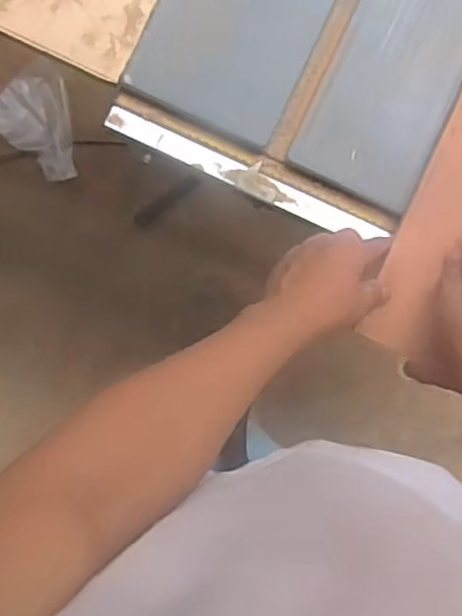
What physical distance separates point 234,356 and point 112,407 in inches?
4.13

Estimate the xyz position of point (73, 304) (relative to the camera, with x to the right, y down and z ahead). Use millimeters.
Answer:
(-338, -10, 1507)

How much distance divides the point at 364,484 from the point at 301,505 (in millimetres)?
55

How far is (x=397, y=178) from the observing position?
631mm

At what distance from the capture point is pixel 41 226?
4.959 feet

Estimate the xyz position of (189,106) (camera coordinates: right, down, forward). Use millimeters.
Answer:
(-38, -196, 652)

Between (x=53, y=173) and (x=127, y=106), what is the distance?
0.894 meters

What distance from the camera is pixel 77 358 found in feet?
4.896

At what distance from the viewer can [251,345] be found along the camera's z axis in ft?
1.659

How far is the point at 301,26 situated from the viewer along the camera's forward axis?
64.4 cm

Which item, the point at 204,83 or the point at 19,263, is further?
the point at 19,263

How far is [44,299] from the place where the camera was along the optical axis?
1.507m

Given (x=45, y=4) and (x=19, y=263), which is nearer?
(x=45, y=4)

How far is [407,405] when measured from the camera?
4.808ft

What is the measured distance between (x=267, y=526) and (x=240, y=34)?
19.14 inches

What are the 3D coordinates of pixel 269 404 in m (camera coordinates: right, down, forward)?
(0.092, 0.213, 1.510)

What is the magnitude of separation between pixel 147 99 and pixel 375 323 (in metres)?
0.306

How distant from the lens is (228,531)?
13.17 inches

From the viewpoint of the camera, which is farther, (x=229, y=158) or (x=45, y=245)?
(x=45, y=245)

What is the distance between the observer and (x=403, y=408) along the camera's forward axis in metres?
1.464

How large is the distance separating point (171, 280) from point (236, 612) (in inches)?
48.87
